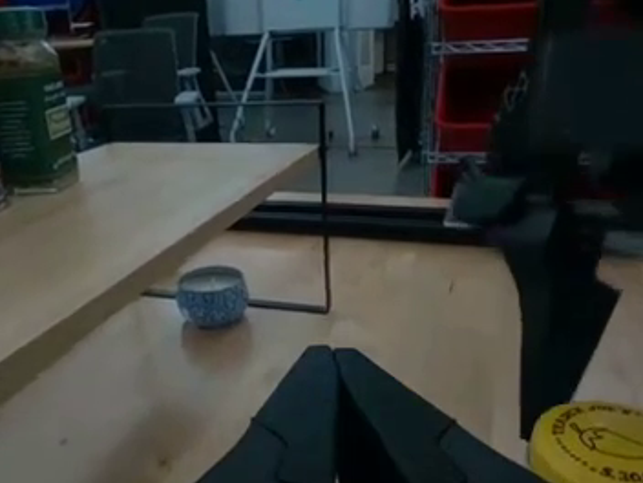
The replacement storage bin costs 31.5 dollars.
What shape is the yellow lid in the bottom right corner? The yellow lid is round.
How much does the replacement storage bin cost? The replacement storage bin costs 31.5 dollars.
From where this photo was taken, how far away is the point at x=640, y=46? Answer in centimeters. Approx. 16.0 cm
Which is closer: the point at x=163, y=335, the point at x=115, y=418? The point at x=115, y=418
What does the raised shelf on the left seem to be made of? Light-colored wood
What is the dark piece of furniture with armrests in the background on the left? An office chair
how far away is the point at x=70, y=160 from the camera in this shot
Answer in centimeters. Approx. 38.6 cm
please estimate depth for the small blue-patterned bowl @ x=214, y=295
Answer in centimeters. Approx. 49.7 cm
